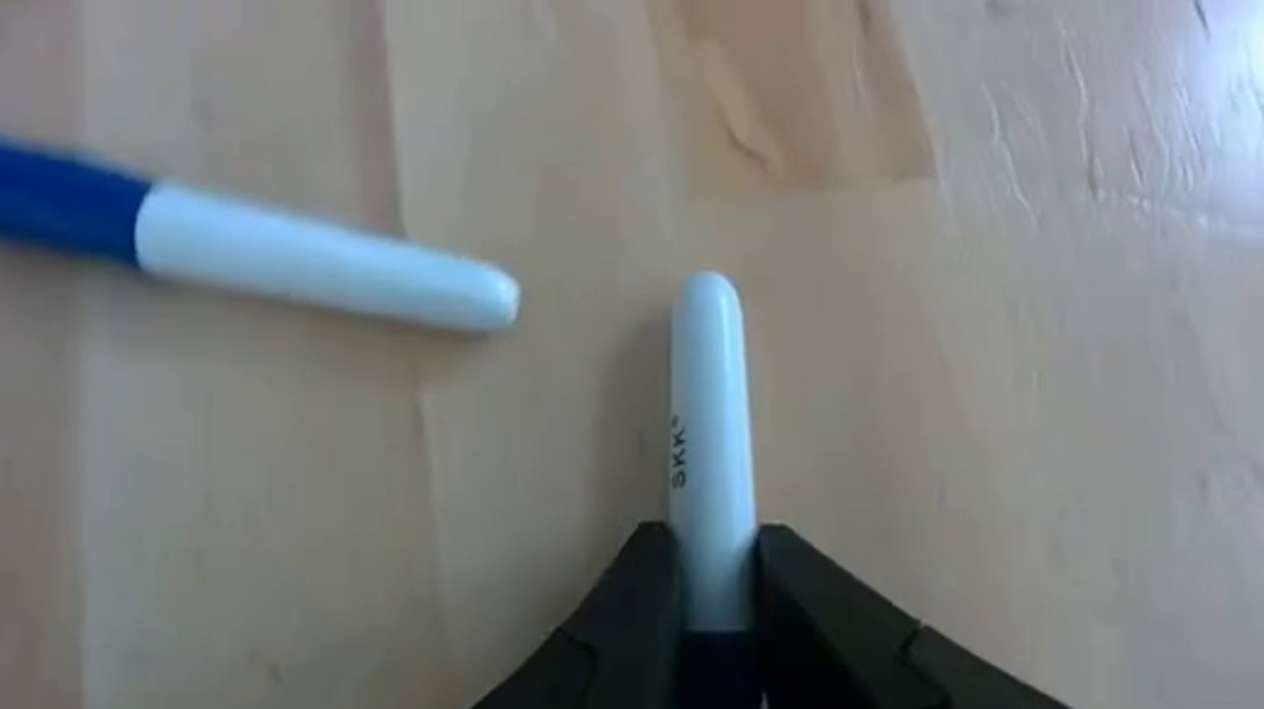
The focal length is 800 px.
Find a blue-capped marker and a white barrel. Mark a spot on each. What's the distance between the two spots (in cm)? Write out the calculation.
Blue-capped marker: pixel (25, 194), depth: about 9.0 cm
White barrel: pixel (226, 243), depth: about 9.2 cm
Gap across the image: about 2.3 cm
Depth gap = 9.2 - 9.0 = 0.2 cm
Distance = sqrt(gap across the image^2 + depth gap^2) = sqrt(2.3^2 + 0.2^2) = 2.3 cm
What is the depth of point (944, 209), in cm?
11.0
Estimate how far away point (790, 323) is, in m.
0.104
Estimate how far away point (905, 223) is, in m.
0.108
